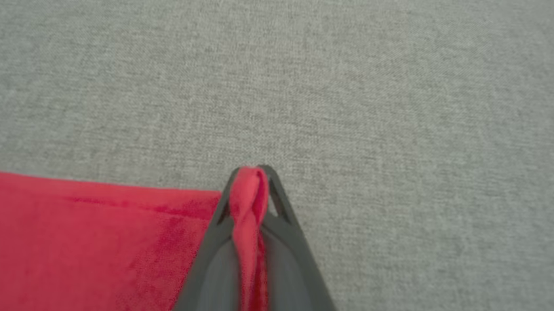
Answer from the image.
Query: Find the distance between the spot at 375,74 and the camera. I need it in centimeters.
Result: 14.5 centimeters.
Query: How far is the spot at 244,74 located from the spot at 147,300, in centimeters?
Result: 8.9 centimeters.
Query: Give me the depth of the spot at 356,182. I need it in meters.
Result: 0.118 meters.
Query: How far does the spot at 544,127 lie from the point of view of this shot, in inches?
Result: 5.8 inches.
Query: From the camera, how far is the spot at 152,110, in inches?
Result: 4.6 inches.
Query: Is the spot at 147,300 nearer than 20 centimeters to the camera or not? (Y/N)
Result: Y.
